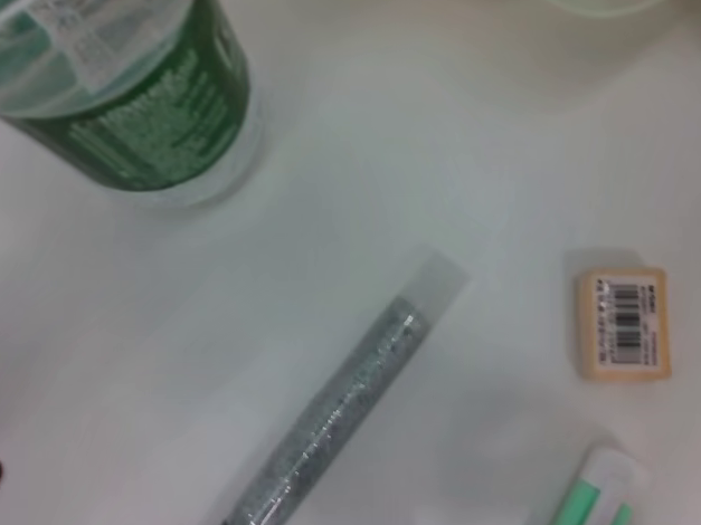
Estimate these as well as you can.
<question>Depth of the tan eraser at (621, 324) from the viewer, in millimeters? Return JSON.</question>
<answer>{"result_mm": 188}</answer>
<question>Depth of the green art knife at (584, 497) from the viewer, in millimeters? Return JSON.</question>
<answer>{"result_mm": 189}</answer>
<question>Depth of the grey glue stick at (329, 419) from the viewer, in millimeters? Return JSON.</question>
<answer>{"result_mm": 191}</answer>
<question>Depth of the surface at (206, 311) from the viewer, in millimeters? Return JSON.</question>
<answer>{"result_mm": 208}</answer>
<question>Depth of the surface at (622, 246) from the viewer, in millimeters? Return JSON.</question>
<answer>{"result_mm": 203}</answer>
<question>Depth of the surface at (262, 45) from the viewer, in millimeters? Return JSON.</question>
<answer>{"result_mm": 223}</answer>
